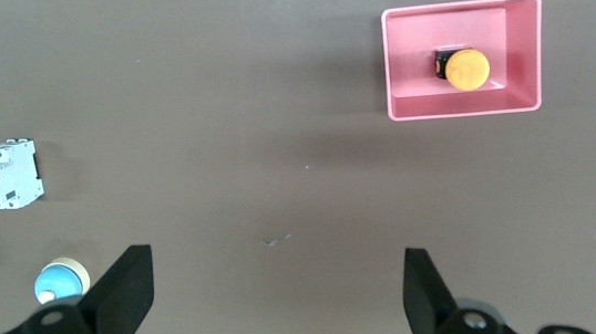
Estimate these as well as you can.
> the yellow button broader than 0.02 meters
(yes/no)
Yes.
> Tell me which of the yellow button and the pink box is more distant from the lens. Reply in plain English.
The pink box, it's more distant.
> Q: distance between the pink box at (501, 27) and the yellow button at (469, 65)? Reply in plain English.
I get 0.106 meters.
